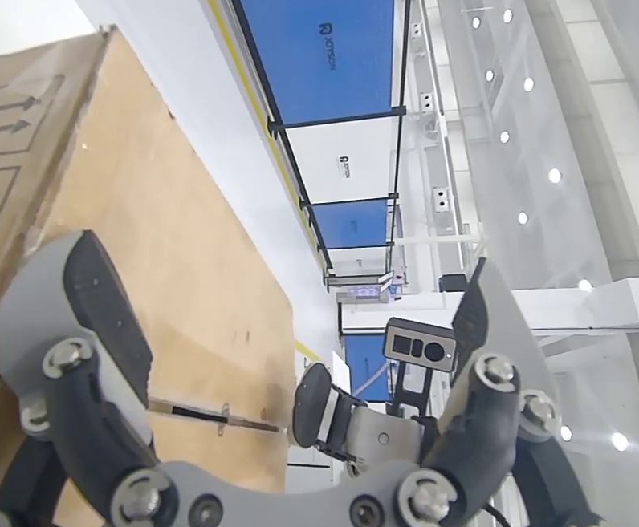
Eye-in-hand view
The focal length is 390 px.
<question>Please tell me the depth of the point at (425, 263) as seen from the camera.</question>
<answer>I'd say 630.2 centimeters.</answer>
<question>From the point at (4, 101), how far is the point at (425, 263)?</question>
<answer>About 644.5 centimeters.</answer>
<question>How far back from the lens is the point at (303, 76)?</question>
<answer>The point at (303, 76) sits about 273.8 centimeters away.</answer>
<question>How far back from the lens is the point at (4, 101)?</question>
<answer>It's roughly 11.4 centimeters from the lens.</answer>
<question>What's the distance between the point at (303, 76) and the point at (46, 334)?</question>
<answer>I get 300.4 centimeters.</answer>
<question>In this picture, how far from the camera is the point at (14, 498)?</question>
<answer>Maybe 6.7 centimeters.</answer>
<question>The point at (197, 330) is how far from the camera?</question>
<answer>17.9 centimeters from the camera.</answer>
